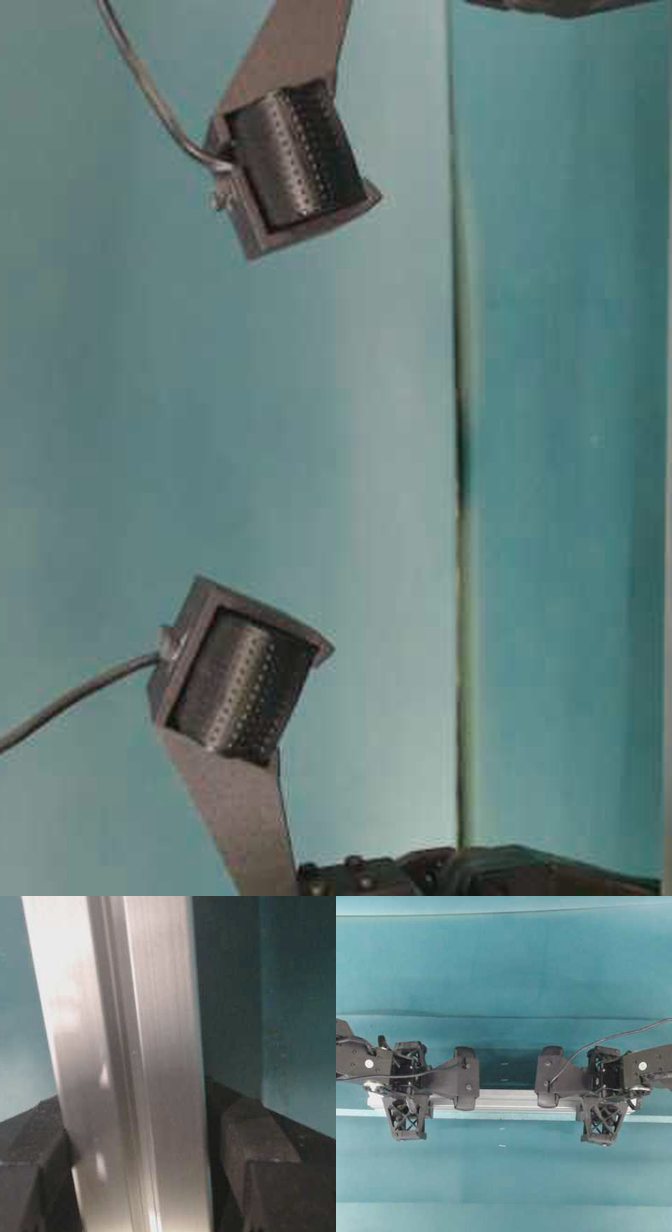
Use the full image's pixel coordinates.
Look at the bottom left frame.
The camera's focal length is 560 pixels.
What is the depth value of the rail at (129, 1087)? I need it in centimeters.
11.2
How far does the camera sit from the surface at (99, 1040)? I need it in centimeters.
10.5
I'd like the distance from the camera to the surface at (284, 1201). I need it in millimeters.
80
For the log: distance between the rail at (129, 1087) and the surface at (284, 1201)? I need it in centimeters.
4.3
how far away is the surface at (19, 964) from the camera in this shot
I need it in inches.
6.0
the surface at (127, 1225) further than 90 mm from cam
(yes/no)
yes
